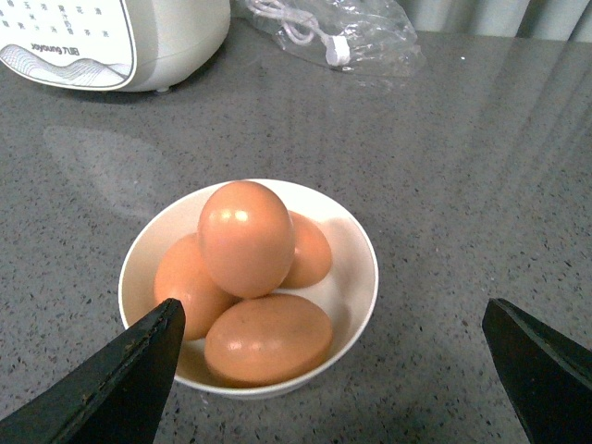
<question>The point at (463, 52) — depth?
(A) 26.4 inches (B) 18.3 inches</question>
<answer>(B) 18.3 inches</answer>
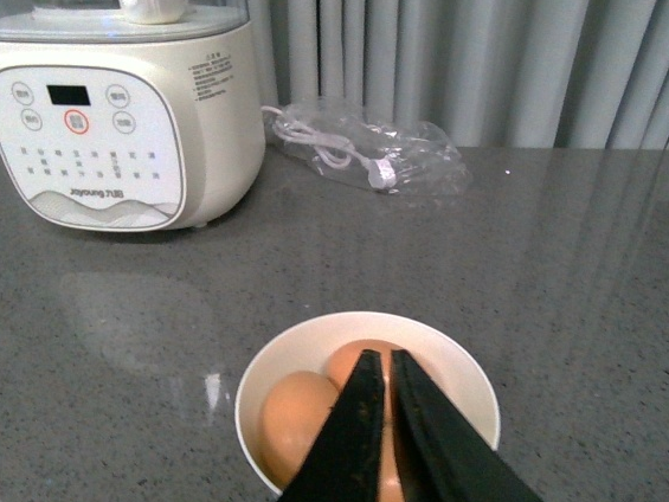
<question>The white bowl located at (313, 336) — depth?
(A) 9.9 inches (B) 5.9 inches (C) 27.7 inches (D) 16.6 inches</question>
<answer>(A) 9.9 inches</answer>
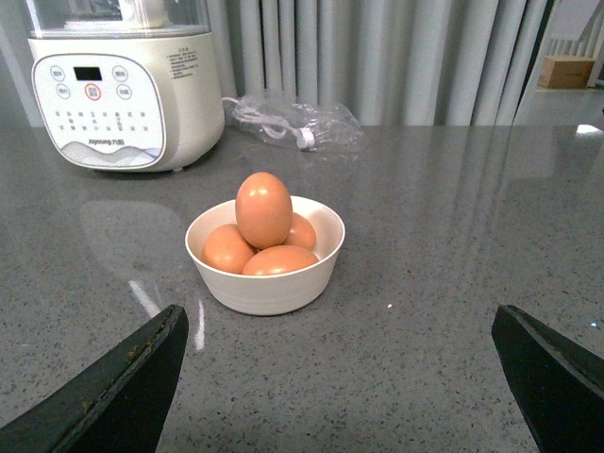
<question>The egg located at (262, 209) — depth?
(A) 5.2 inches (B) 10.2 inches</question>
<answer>(B) 10.2 inches</answer>
